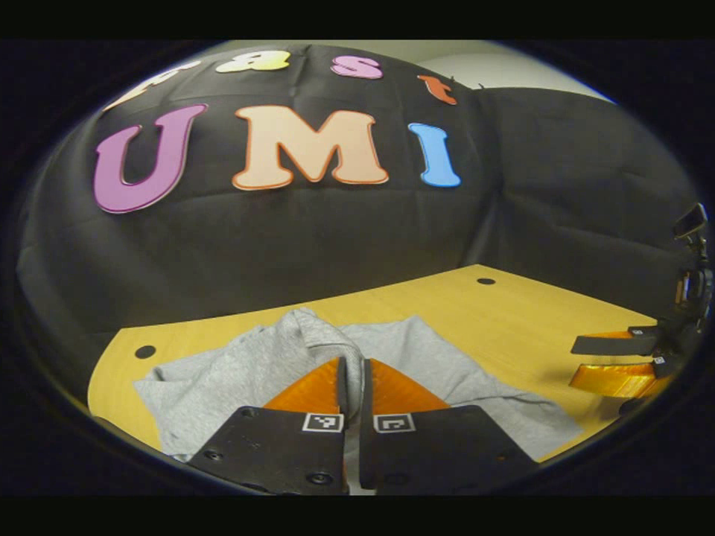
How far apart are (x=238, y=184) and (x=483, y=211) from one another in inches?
32.95

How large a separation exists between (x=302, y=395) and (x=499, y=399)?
10.24 inches

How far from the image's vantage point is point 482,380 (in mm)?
248

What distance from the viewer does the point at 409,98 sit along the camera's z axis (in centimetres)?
51.9

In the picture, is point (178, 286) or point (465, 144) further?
point (465, 144)

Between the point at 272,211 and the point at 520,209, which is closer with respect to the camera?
the point at 272,211

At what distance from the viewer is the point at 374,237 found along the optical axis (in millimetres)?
613

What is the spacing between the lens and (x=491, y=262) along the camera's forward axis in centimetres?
86.6

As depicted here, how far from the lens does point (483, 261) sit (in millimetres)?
873

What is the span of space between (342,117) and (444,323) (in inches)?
22.53

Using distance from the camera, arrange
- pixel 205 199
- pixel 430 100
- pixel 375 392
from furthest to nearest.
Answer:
pixel 430 100 > pixel 205 199 > pixel 375 392

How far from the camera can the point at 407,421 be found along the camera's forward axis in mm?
64

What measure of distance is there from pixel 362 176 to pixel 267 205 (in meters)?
0.23

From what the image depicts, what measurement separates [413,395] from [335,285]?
520mm

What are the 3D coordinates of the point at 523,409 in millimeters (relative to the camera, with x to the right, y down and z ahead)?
(202, 193, 184)

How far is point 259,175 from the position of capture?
403 mm

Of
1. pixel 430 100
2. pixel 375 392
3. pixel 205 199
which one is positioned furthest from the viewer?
pixel 430 100

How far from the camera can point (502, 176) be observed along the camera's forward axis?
0.74 m

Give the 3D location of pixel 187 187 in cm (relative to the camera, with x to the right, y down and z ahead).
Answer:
(-31.7, -17.2, 33.8)

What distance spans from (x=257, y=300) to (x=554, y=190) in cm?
97.7

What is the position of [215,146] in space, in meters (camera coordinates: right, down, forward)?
(-0.270, -0.265, 0.338)

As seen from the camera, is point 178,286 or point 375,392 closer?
point 375,392

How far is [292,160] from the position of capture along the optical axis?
16.96 inches
